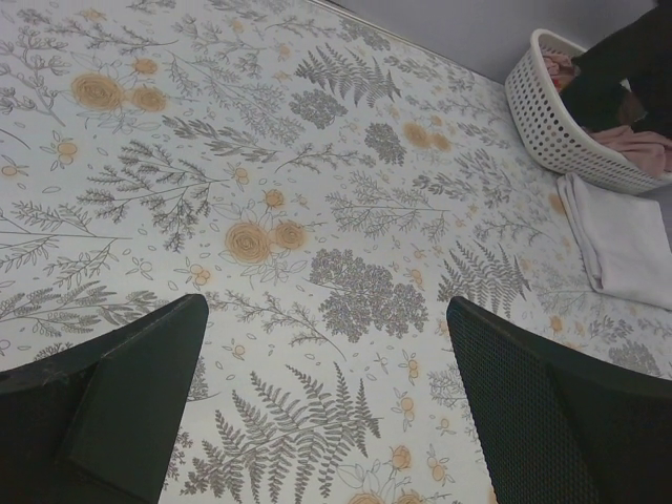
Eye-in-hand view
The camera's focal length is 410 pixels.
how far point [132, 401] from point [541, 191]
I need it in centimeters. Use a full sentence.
The segment joining point [132, 401] and point [541, 191] has a length of 64.5 cm.
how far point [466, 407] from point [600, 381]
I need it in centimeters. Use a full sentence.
The segment joining point [466, 407] and point [600, 381] has a length of 34.9 cm.
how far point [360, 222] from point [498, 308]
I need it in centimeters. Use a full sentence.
The segment joining point [360, 222] and point [498, 308] has a length of 18.9 cm.
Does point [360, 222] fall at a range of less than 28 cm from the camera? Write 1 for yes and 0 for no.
0
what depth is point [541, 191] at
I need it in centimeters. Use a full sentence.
The camera sees point [541, 191] at a depth of 61.1 cm.
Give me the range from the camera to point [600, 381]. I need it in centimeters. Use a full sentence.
Point [600, 381] is at a depth of 7.1 cm.
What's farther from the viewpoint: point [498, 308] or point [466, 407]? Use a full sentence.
Between point [498, 308] and point [466, 407], the one lying at greater depth is point [498, 308].
